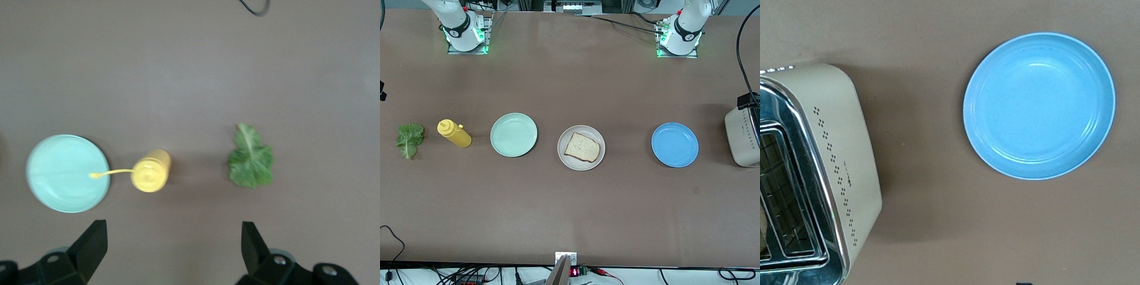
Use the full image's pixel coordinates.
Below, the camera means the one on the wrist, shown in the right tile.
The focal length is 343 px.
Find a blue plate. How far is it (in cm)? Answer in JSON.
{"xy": [1040, 104], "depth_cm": 46.7}
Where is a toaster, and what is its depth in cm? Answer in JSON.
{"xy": [842, 168], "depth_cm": 38.9}
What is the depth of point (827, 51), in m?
0.474
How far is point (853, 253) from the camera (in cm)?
40.2
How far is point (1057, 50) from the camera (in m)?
0.437
